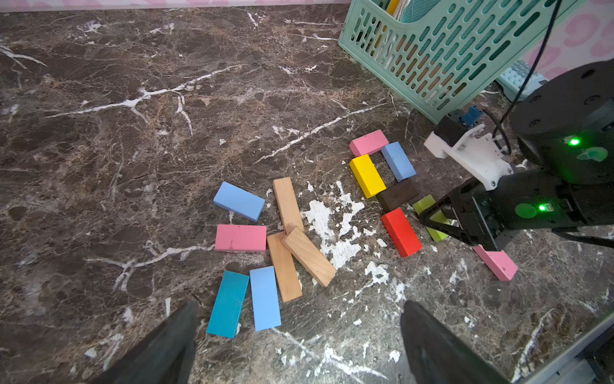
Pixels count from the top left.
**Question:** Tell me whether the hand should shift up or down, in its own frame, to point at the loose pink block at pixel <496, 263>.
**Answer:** It's down in the gripper's frame.

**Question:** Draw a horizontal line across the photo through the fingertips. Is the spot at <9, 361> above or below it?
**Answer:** The spot at <9, 361> appears below the fingertips in the photo.

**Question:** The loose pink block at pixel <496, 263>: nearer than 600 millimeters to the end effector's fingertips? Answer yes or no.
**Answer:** Yes

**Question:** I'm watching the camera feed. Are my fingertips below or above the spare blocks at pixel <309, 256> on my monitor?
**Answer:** The fingertips appear below the spare blocks at pixel <309, 256> in the camera image.

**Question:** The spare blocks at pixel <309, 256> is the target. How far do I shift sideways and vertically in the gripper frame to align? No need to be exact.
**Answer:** The gripper should go 0.01 meters right and 0.10 meters down.

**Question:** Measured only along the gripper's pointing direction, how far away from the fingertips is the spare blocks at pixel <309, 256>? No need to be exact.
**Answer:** Approximately 0.14 meters.

